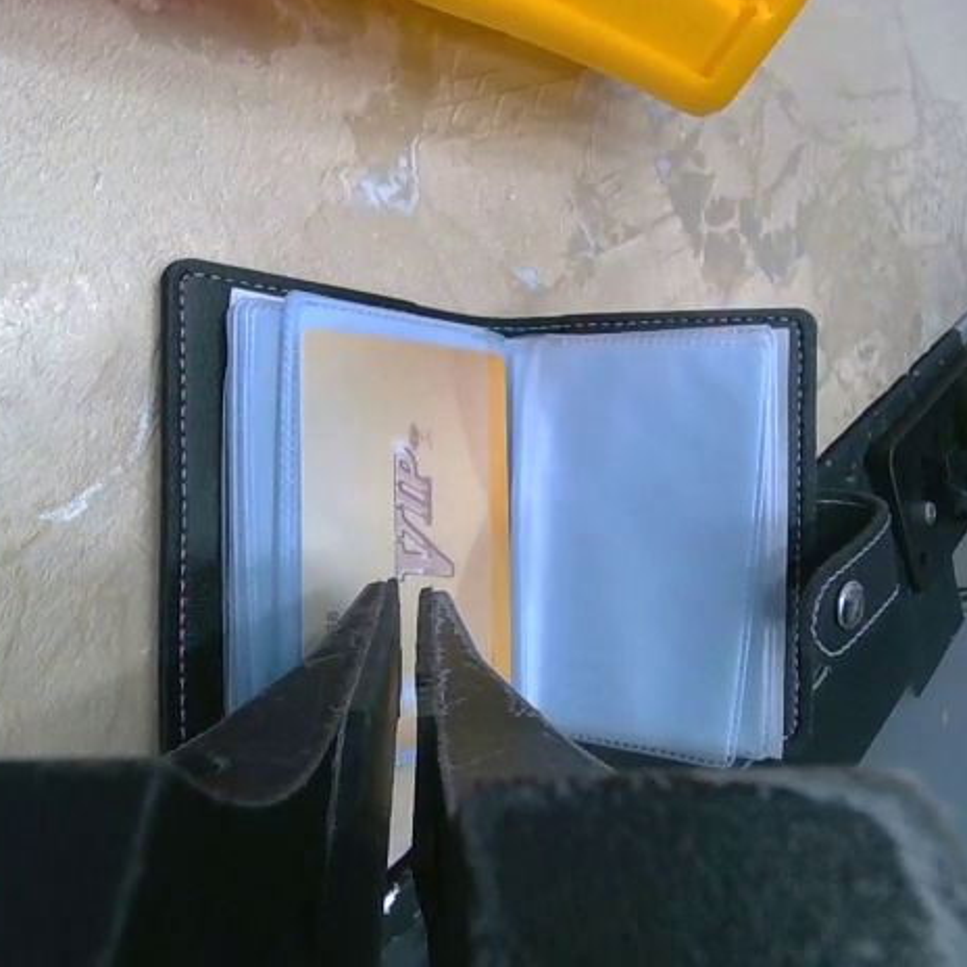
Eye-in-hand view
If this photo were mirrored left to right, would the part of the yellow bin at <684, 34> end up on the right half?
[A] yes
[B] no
B
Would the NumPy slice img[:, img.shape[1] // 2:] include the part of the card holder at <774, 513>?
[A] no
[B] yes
B
